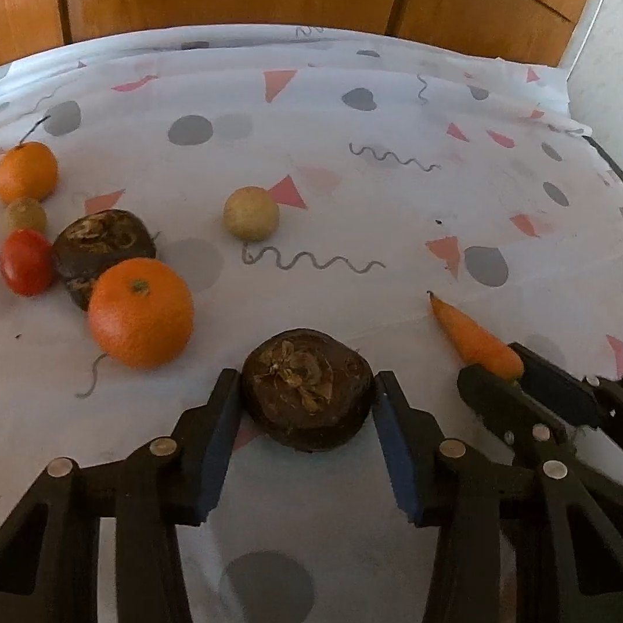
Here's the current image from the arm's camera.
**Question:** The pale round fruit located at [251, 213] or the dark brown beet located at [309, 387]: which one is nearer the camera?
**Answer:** Closer: the dark brown beet

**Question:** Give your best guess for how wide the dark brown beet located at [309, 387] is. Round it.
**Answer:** It's about 4 cm across.

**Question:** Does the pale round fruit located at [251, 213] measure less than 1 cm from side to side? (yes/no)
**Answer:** No

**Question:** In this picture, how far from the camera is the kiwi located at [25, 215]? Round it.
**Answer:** It's about 13 cm away.

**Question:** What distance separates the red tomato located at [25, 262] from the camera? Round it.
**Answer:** The red tomato located at [25, 262] sits about 11 cm away.

